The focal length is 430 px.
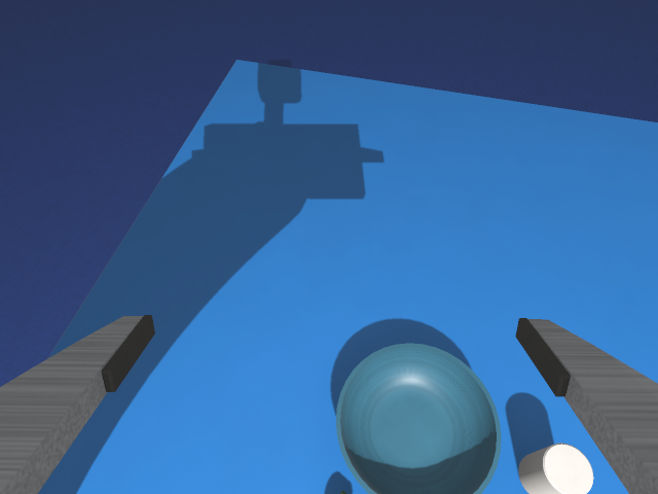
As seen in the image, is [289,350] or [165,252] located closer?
[289,350]

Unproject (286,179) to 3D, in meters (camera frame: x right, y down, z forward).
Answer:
(-0.045, -0.071, 0.455)

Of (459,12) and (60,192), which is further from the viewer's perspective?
(459,12)

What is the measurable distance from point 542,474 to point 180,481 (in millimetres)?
240

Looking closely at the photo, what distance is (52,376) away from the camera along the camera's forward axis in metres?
0.078

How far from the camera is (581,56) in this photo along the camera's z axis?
62.03 inches

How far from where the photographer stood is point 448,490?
0.285 meters

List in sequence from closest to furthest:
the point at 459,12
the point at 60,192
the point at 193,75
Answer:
1. the point at 60,192
2. the point at 193,75
3. the point at 459,12

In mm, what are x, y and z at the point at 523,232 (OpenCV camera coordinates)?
(185, -14, 413)

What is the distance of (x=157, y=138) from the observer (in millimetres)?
1388

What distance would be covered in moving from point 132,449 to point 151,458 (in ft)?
0.055

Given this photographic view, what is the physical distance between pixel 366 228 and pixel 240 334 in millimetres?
154

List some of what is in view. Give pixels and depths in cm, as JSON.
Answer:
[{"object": "bowl", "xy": [417, 423], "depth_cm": 31.8}, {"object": "cylinder", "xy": [556, 470], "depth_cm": 26.3}]

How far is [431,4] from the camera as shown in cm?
178.5

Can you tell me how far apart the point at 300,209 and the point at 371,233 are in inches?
2.96

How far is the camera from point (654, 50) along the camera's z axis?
158.3cm

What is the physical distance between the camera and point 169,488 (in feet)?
0.991

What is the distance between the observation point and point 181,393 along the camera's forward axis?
33.7 cm
